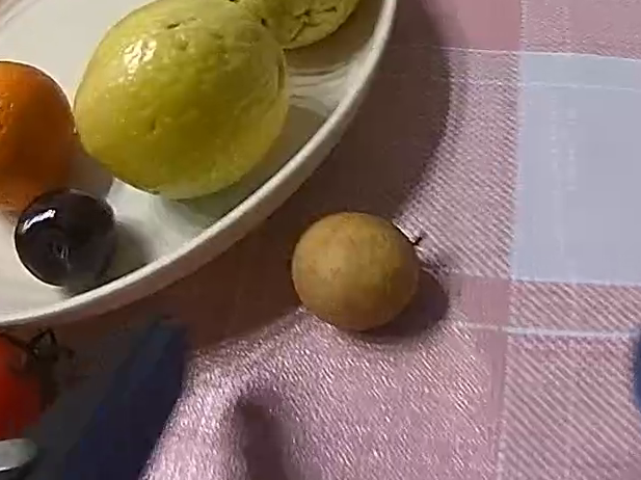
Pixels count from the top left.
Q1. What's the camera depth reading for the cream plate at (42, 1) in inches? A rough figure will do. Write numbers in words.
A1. nine inches

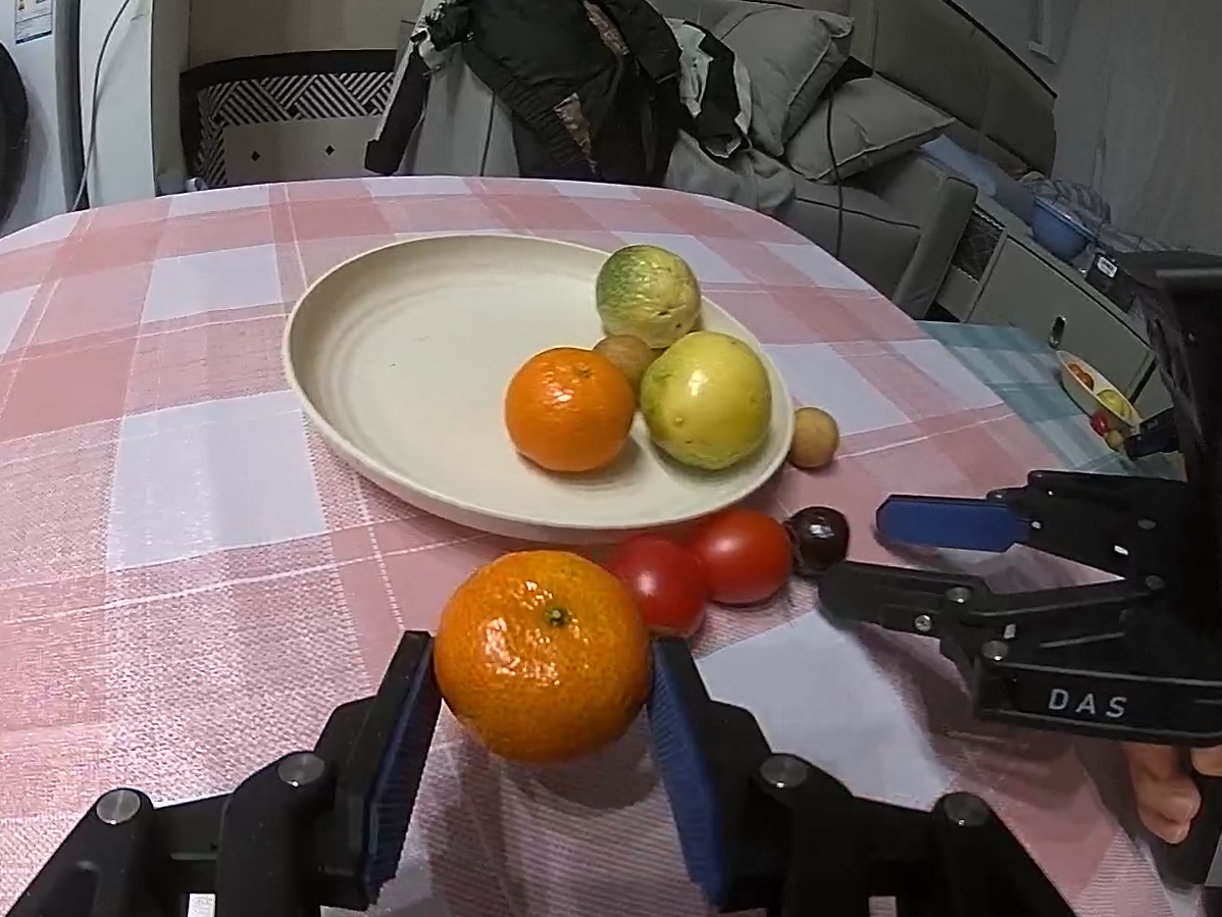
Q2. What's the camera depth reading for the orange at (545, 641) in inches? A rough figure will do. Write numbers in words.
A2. four inches

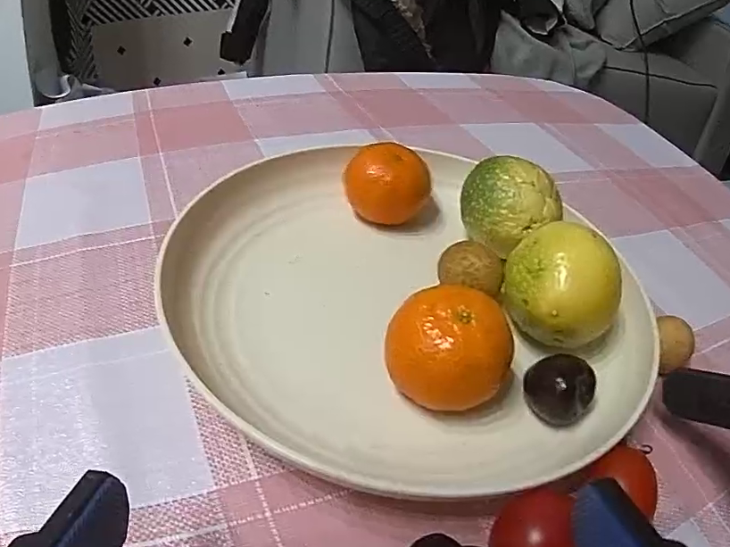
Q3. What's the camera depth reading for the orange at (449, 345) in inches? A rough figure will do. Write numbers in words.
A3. seven inches

